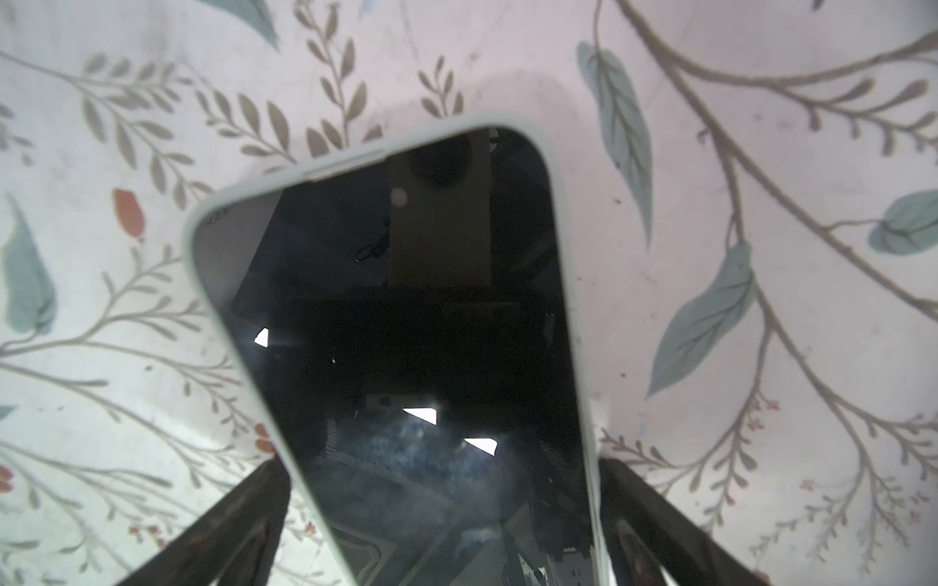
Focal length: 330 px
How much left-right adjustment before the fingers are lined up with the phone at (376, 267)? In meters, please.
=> left 0.016 meters
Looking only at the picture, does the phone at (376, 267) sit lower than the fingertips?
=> no
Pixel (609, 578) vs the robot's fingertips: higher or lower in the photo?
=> lower
